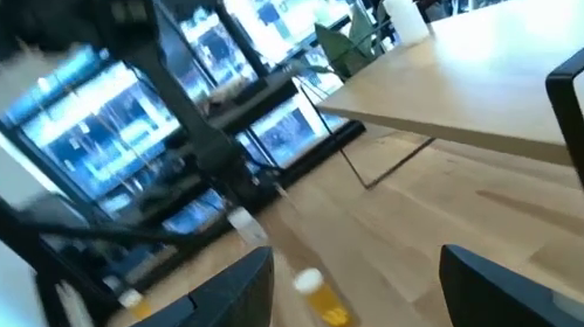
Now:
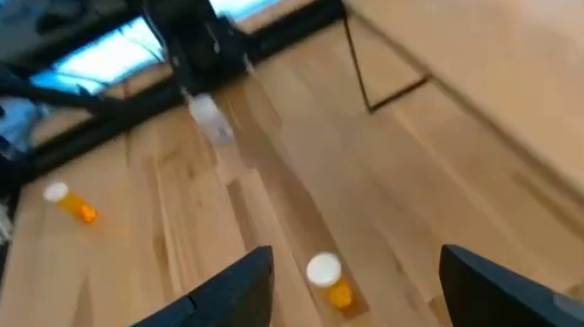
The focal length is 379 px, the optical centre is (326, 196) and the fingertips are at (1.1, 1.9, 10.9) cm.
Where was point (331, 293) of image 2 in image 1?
[329, 315]
